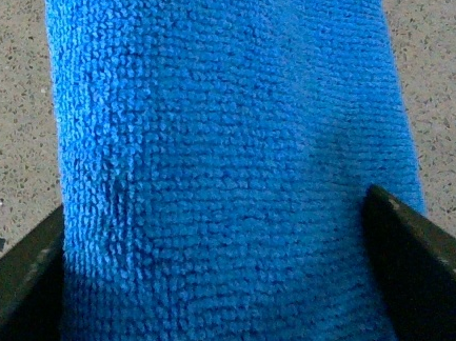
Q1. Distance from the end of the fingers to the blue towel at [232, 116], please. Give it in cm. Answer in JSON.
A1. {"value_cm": 3.0}

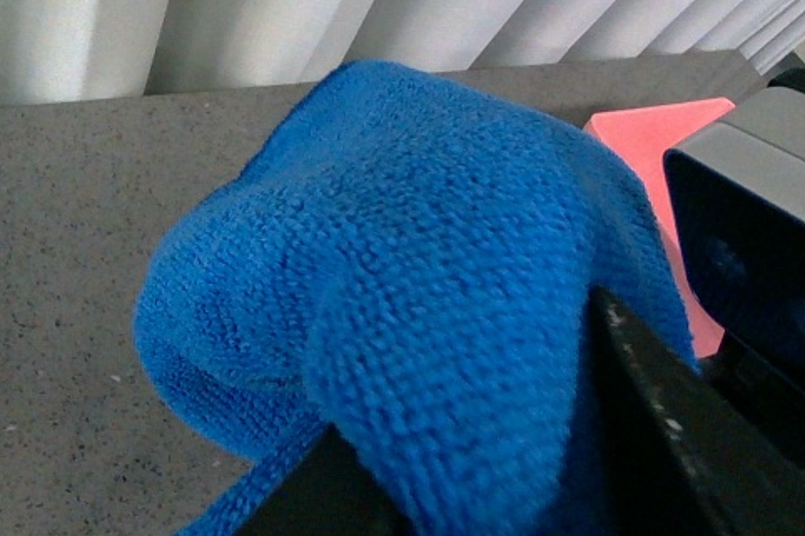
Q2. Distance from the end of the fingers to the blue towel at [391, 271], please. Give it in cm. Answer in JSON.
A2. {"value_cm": 3.2}

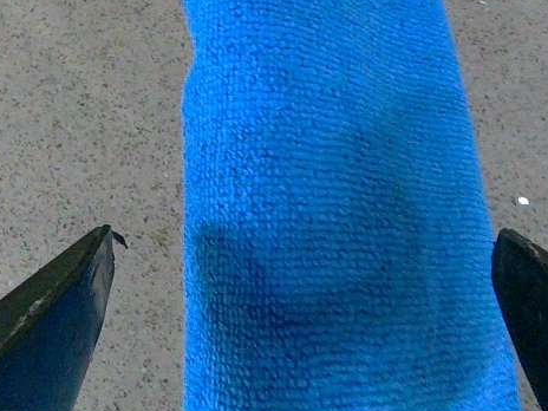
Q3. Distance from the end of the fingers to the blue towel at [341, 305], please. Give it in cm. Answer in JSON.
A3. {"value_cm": 1.9}

